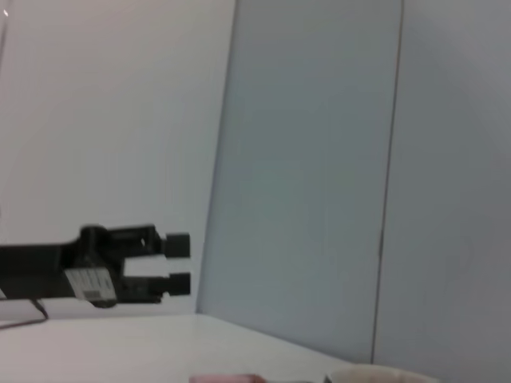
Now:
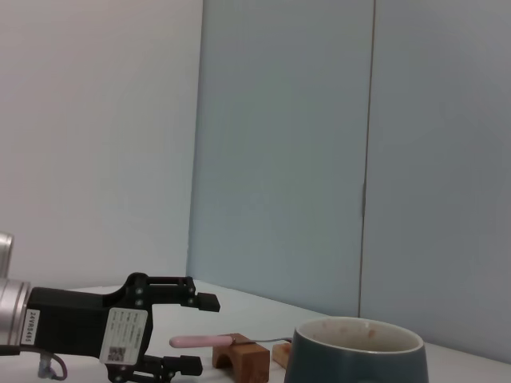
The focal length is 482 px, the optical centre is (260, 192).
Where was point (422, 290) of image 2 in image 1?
[438, 339]
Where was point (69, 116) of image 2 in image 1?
[94, 145]
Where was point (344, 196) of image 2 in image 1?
[361, 238]
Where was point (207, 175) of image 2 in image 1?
[222, 208]
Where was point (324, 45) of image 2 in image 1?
[346, 90]
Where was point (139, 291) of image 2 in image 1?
moved
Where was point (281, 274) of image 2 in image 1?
[293, 313]
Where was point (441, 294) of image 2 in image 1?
[457, 344]
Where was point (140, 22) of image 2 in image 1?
[168, 59]
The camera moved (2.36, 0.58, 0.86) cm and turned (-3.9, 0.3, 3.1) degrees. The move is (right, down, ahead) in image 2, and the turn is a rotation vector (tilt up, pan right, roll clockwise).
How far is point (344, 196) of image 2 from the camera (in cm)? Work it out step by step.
In image 1: (361, 238)
Lens distortion: small
Without the rotation = (361, 238) rotated by (3.9, -0.3, -3.1) degrees = (359, 200)
Shift in x = 359 - 344 = 15 px
Pixels from centre = 359 - 260 = 99 px
Depth = (focal length * move right - pixels from centre * move ahead) / shift = (482 * 2.36 - 99 * 0.86) / 15 = (1137.52 - 85.14) / 15 = 1052.38 / 15 = 70.2 cm
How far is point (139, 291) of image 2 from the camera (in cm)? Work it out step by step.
In image 1: it moved, so can't triangulate
Depth by eye ~ 36.7 cm
